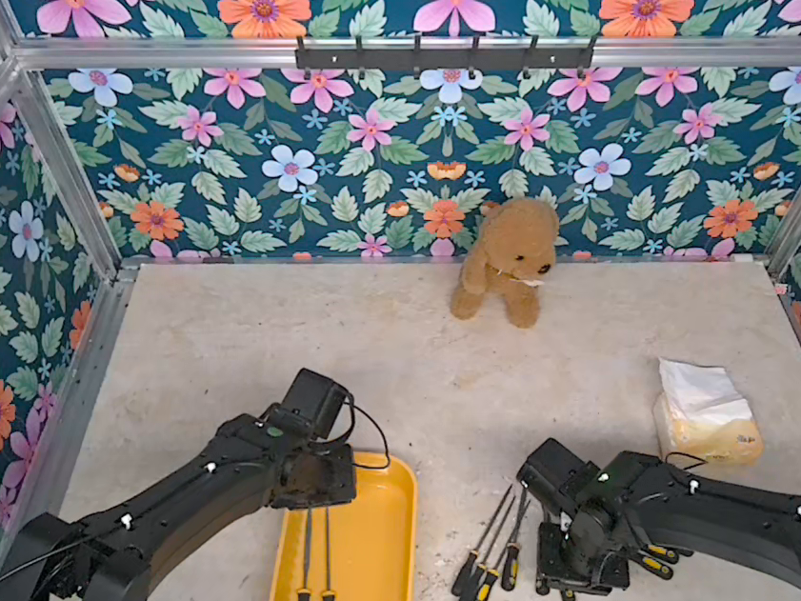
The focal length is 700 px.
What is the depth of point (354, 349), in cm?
111.6
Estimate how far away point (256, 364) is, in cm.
110.1
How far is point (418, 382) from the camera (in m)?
1.077
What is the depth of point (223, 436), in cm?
63.4
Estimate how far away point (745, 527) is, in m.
0.532
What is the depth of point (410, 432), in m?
1.012
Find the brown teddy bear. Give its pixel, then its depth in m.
(511, 256), 1.018 m
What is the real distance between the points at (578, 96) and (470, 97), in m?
0.160
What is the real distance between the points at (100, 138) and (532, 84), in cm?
66.0
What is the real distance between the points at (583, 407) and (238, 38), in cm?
71.6
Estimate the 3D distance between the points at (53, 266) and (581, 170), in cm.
86.1
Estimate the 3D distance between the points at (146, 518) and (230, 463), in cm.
10.2
